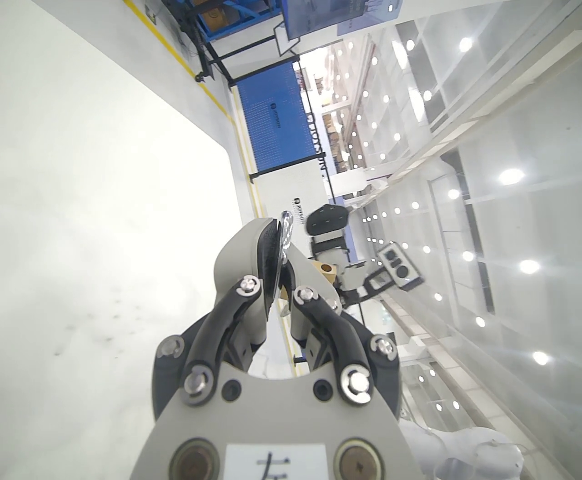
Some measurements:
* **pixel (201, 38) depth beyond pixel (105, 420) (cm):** 166
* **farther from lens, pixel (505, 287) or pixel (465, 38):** pixel (505, 287)
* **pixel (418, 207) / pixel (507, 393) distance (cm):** 546
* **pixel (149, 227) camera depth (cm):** 32
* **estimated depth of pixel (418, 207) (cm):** 681
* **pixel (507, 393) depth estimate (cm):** 486
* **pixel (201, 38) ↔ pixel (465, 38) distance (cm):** 535
